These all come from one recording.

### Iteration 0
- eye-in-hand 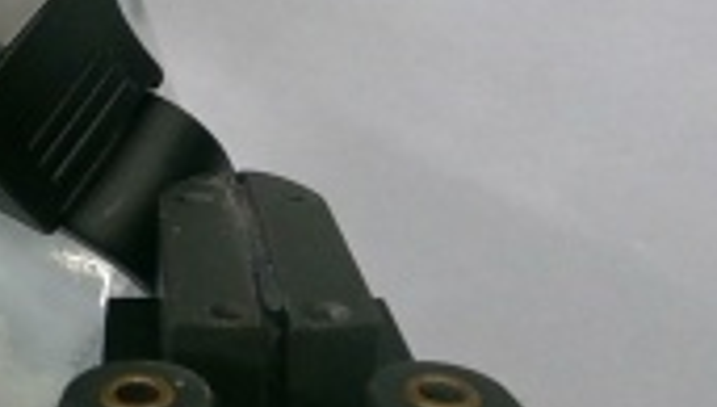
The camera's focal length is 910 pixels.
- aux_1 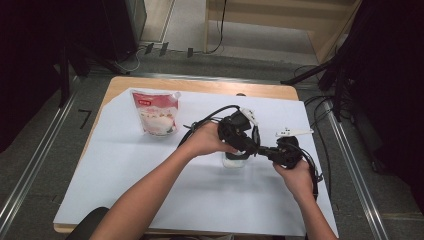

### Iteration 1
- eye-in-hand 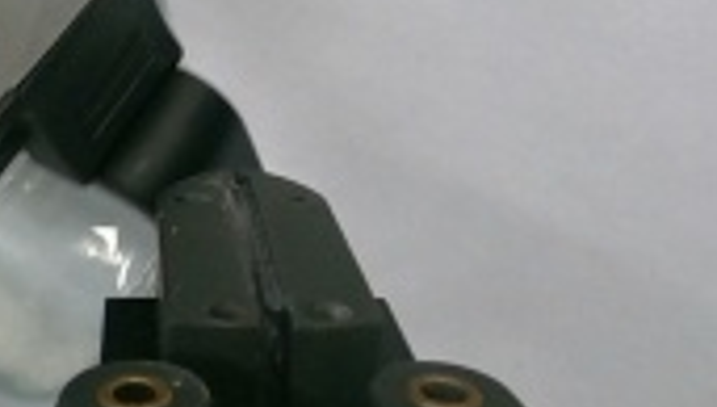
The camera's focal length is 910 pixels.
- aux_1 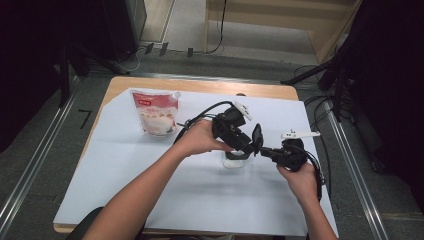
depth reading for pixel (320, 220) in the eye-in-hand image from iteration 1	9.6cm
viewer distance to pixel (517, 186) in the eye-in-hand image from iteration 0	17.9cm
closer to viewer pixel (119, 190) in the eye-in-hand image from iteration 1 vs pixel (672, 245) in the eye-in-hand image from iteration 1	pixel (119, 190) in the eye-in-hand image from iteration 1
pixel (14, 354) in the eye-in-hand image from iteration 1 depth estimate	17.7cm
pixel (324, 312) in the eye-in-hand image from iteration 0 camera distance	7.9cm
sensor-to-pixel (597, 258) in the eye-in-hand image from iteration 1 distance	18.2cm
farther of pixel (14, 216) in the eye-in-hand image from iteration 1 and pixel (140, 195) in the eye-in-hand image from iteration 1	pixel (14, 216) in the eye-in-hand image from iteration 1
